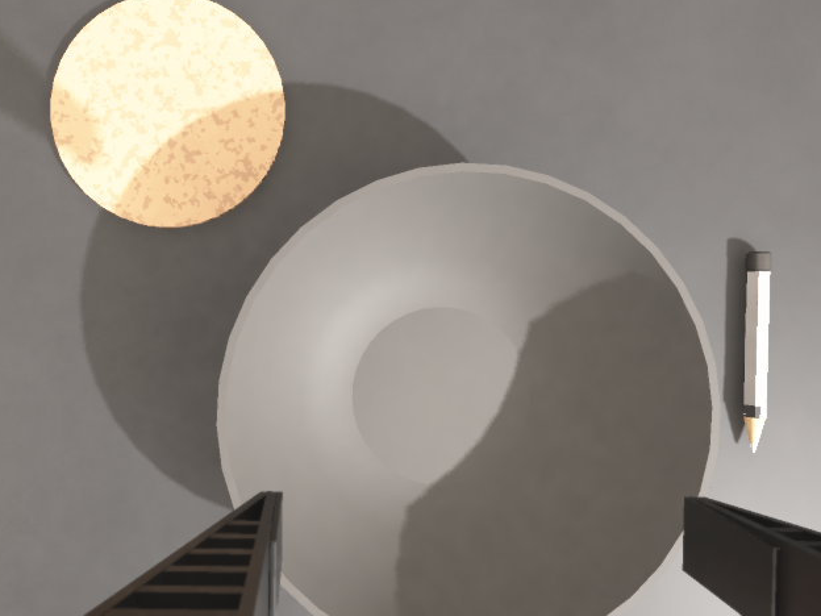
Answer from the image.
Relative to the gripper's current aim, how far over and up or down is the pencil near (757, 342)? right: 150 mm, up: 30 mm
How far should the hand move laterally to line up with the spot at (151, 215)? left: 104 mm
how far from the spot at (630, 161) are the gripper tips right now 213 mm
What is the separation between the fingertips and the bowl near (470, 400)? 150 mm
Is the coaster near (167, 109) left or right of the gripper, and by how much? left: 98 mm
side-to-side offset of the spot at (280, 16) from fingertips left: 50 mm
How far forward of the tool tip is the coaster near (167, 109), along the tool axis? 146 mm
